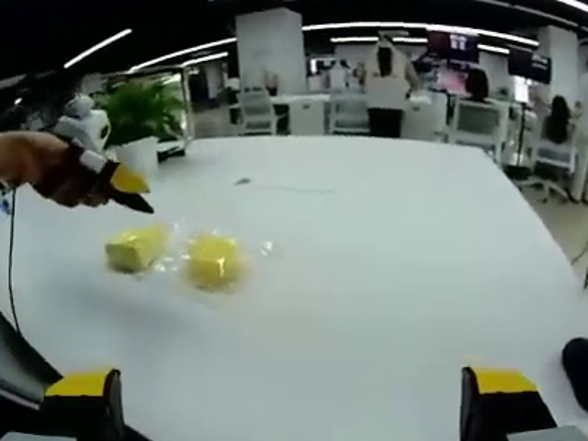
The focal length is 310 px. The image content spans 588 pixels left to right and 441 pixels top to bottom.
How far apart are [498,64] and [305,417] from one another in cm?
710.3

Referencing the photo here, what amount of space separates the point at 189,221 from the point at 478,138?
2.402 metres

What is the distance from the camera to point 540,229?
0.437m

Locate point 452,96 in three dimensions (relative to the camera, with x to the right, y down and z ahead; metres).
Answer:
(1.682, -1.347, 2.782)

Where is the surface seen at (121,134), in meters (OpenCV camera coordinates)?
(-0.545, -0.282, 0.840)

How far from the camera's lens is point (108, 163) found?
1.103ft

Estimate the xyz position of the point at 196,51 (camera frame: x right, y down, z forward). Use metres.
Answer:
(-1.837, -3.269, 5.044)

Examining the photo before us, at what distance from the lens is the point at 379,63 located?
8.005 ft

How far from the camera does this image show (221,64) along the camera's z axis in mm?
5197

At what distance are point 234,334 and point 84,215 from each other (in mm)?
642

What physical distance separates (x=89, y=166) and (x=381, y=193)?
21.06 inches

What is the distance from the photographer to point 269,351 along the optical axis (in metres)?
0.285

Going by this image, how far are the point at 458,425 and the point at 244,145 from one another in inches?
44.44

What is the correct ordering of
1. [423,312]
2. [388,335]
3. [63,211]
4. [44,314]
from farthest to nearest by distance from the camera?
[63,211] > [44,314] > [423,312] > [388,335]

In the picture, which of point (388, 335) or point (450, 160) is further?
point (450, 160)

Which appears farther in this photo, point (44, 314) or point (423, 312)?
point (44, 314)

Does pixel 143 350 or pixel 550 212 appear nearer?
pixel 143 350

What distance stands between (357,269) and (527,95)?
3.553m

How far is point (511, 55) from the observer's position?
229.3 centimetres

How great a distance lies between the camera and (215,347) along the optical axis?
0.293m

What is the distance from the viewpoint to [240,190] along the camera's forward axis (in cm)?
71.1

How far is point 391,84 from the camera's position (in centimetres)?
248.2

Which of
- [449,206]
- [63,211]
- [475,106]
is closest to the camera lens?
[449,206]
